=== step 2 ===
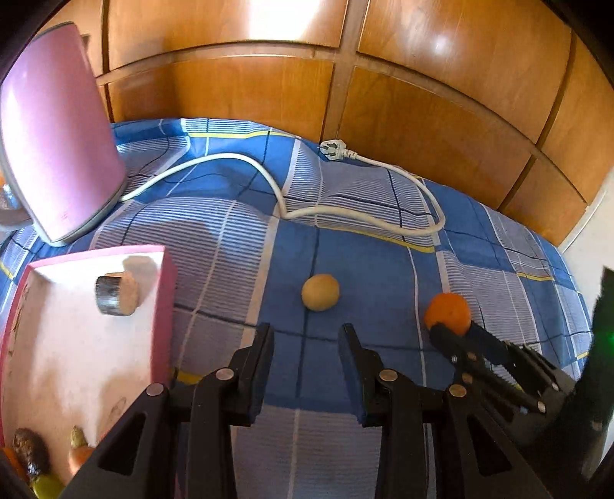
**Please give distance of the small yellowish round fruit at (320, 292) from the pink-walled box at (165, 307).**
0.104 metres

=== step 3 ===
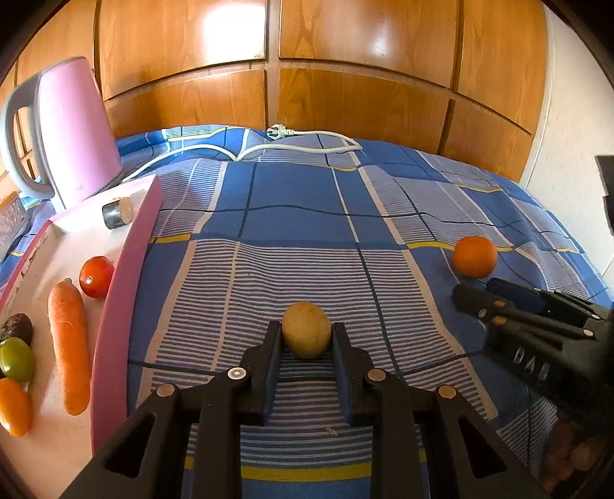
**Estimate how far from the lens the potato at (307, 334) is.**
0.105 metres

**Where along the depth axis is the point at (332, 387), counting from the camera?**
0.104 metres

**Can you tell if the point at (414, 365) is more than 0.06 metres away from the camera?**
Yes

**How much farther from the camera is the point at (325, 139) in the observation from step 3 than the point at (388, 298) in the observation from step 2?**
0.158 metres

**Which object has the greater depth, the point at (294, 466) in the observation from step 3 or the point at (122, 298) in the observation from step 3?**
The point at (122, 298) in the observation from step 3

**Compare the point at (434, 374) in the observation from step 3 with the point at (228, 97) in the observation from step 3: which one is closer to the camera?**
The point at (434, 374) in the observation from step 3

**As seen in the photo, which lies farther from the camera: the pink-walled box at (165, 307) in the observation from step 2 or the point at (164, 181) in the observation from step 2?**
The point at (164, 181) in the observation from step 2

